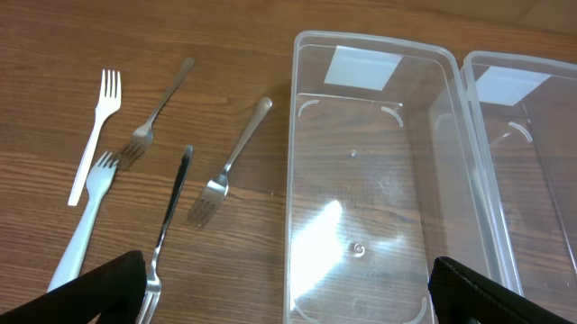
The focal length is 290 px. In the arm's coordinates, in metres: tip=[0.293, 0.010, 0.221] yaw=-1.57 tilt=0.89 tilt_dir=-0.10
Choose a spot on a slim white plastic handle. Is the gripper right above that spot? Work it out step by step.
Slim white plastic handle: pixel (99, 121)
Going straight down, the gripper lands at: (260, 284)
Offset right in the picture ≈ -0.204 m
Offset up in the picture ≈ 0.181 m
Picture right, in the arm's axes = (cos(yaw), sin(yaw)) = (cos(-1.57), sin(-1.57)) = (0.001, -1.000)
Picture up, in the arm's axes = (-sin(yaw), cos(yaw)) = (1.000, 0.001)
Move = offset right * picture right + offset up * picture up = -0.204 * (0.001, -1.000) + 0.181 * (1.000, 0.001) = (0.181, 0.204) m
Goal = tip + move = (0.293, 0.010) + (0.181, 0.204) = (0.474, 0.214) m
Distance to move = sqrt(0.181^2 + 0.204^2) = 0.273 m
Lined up (within 0.02 m)? 0.273 >= 0.02, so no
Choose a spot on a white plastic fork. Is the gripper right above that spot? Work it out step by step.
White plastic fork: pixel (111, 86)
Going straight down, the gripper lands at: (260, 284)
Offset right in the picture ≈ -0.203 m
Offset up in the picture ≈ 0.233 m
Picture right, in the arm's axes = (cos(yaw), sin(yaw)) = (cos(-1.57), sin(-1.57)) = (0.001, -1.000)
Picture up, in the arm's axes = (-sin(yaw), cos(yaw)) = (1.000, 0.001)
Move = offset right * picture right + offset up * picture up = -0.203 * (0.001, -1.000) + 0.233 * (1.000, 0.001) = (0.233, 0.203) m
Goal = tip + move = (0.293, 0.010) + (0.233, 0.203) = (0.526, 0.213) m
Distance to move = sqrt(0.233^2 + 0.203^2) = 0.309 m
Lined up (within 0.02 m)? 0.309 >= 0.02, so no
